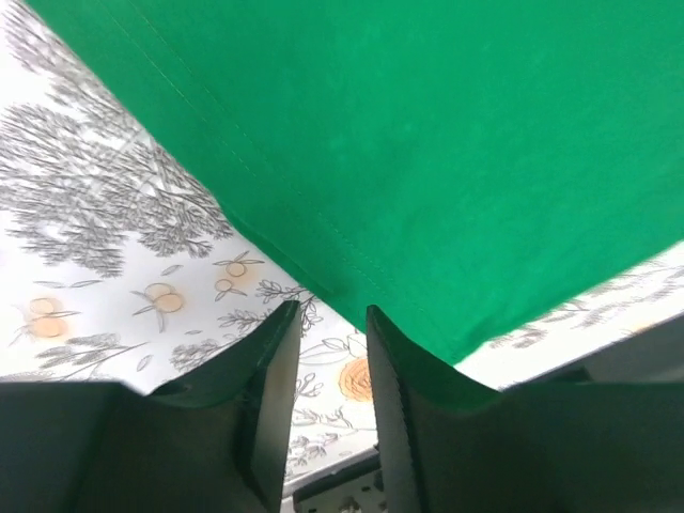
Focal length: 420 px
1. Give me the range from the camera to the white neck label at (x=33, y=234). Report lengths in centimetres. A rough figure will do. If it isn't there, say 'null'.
null
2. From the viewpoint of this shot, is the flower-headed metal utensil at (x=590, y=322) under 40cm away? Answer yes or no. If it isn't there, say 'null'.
null
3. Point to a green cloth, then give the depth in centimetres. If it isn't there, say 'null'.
(x=449, y=160), 14cm
